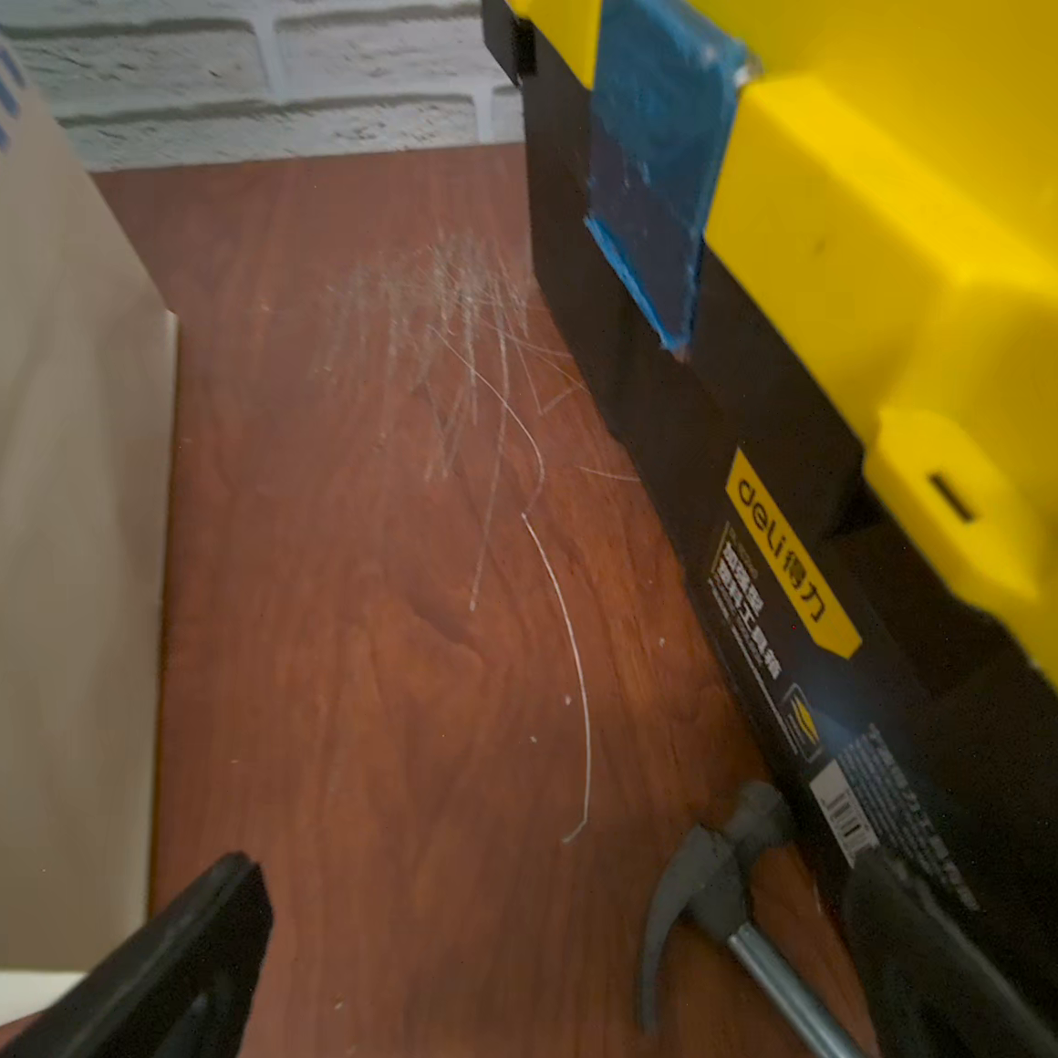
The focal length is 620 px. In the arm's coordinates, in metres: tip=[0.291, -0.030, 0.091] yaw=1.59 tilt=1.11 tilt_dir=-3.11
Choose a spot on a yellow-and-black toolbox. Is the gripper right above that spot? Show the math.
Yellow-and-black toolbox: at (1008, 290)
Spot straight below the gripper: (574, 951)
Error right in the image ≈ 0.049 m
Error up in the image ≈ 0.044 m
Image right, in the arm's axes = (cos(yaw), sin(yaw)) = (cos(1.59), sin(1.59)) = (-0.019, 1.000)
Image up, in the arm's axes = (-sin(yaw), cos(yaw)) = (-1.000, -0.019)
Move = error right × image right + error up × image up = 0.049 × (-0.019, 1.000) + 0.044 × (-1.000, -0.019) = (-0.045, 0.048) m
Target = tip + move = (0.291, -0.030) + (-0.045, 0.048) = (0.246, 0.018) m
Length of the move = √((-0.045)² + 0.048²) = 0.066 m
Lined up (within 0.02 m)? 0.066 ≥ 0.02, so no
